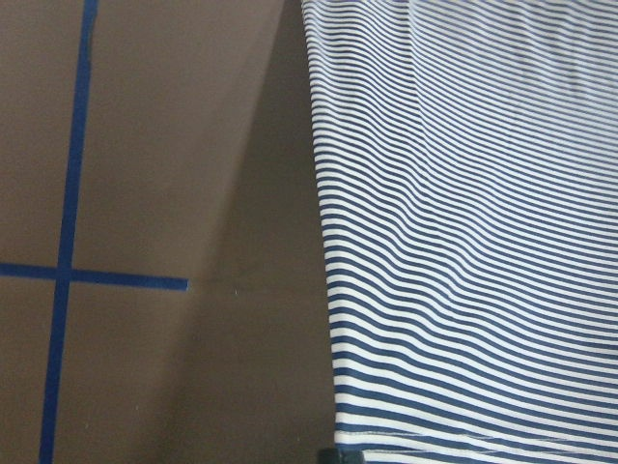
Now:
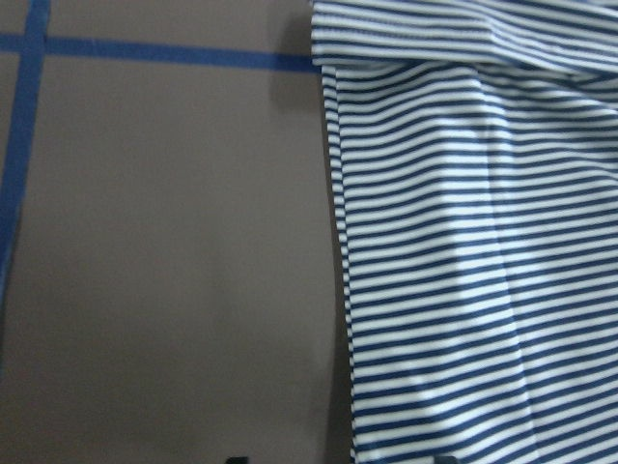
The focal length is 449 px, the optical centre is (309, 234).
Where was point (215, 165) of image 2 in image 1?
out of view
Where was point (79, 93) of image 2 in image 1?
out of view
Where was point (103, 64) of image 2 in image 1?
out of view
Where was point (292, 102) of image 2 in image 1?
out of view
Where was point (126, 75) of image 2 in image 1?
out of view
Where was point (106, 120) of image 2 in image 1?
out of view
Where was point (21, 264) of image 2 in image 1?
out of view
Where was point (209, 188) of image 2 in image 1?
out of view
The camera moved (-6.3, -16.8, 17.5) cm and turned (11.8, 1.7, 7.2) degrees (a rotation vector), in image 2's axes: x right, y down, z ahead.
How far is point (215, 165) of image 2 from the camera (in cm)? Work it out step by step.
Same point in image 1: out of view, so can't triangulate
Estimated depth ≈ 20.8 cm
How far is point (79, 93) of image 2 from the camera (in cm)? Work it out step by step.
Same point in image 1: out of view, so can't triangulate
Estimated depth ≈ 20.4 cm
